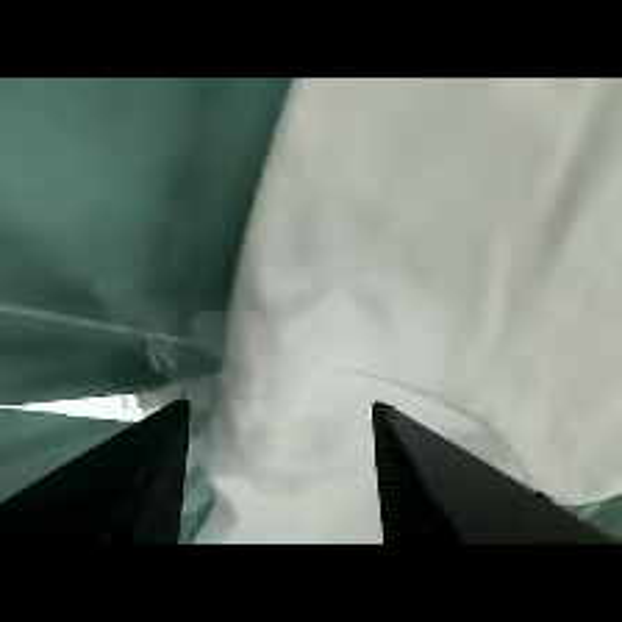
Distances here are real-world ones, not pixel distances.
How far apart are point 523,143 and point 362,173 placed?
0.071 metres

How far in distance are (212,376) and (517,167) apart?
0.423 ft

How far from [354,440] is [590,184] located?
0.140 meters

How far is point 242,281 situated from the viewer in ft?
0.601

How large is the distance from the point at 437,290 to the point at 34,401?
0.145 meters

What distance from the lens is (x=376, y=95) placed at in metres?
0.177

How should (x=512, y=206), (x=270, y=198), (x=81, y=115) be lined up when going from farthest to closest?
(x=512, y=206) > (x=270, y=198) > (x=81, y=115)

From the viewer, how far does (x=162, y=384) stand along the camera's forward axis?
0.186 m

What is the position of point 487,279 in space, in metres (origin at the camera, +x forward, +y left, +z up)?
(0.262, -0.078, 0.017)

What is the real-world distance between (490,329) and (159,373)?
15.9 centimetres

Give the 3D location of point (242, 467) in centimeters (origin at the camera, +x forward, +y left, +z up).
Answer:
(23.2, 1.6, -5.1)

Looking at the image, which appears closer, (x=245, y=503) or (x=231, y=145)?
(x=231, y=145)

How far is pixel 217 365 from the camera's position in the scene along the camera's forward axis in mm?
195

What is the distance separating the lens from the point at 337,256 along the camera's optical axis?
0.664 feet

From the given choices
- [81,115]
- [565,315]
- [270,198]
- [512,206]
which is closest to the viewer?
[81,115]

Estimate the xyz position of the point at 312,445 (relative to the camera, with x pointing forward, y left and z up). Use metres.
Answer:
(0.251, -0.009, -0.047)

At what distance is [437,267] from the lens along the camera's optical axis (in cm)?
23.7

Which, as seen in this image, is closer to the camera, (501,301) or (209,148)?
(209,148)

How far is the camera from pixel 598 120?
0.810 ft

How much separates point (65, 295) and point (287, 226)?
0.205 ft

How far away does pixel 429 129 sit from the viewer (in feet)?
0.645

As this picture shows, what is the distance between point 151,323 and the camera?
0.564ft

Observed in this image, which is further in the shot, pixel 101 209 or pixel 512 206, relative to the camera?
pixel 512 206
